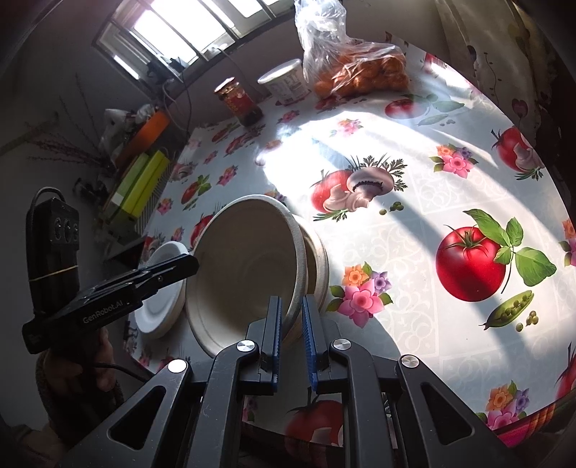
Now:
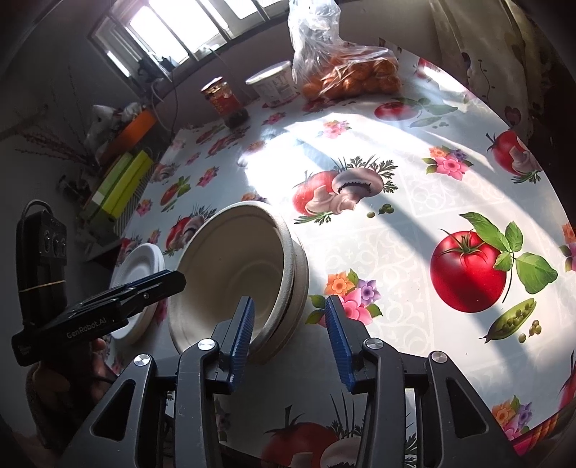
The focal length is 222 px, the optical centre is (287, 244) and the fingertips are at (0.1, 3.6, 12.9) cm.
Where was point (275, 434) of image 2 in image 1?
[298, 412]
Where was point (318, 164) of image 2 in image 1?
[333, 163]
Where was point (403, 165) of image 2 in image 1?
[412, 164]
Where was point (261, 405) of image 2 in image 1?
[285, 386]
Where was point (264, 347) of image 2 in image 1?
[288, 336]
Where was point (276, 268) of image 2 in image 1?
[288, 257]
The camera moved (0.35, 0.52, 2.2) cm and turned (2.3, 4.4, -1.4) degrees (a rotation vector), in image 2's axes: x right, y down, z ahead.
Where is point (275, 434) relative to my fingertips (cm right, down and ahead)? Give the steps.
Same point in image 1: (298, 412)
Lens distortion: too large to triangulate
Estimated depth ≈ 12.5 cm
Right of the camera ≈ -0.9 cm
Down from the camera ≈ 14.8 cm
From the fingertips = (right, down, depth) - fingertips = (-0.9, 14.8, 12.5) - (0.1, 3.6, 12.9) = (-1.0, 11.2, -0.4) cm
Would the fingertips close on that exact spot? no
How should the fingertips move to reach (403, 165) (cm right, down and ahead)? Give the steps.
Same point in image 1: (412, 164)
Lens distortion: too large to triangulate
Estimated depth ≈ 20.3 cm
Right of the camera ≈ 12.3 cm
Down from the camera ≈ -8.5 cm
From the fingertips = (right, down, depth) - fingertips = (12.3, -8.5, 20.3) - (0.1, 3.6, 12.9) = (12.2, -12.1, 7.4) cm
Would the fingertips close on that exact spot? no
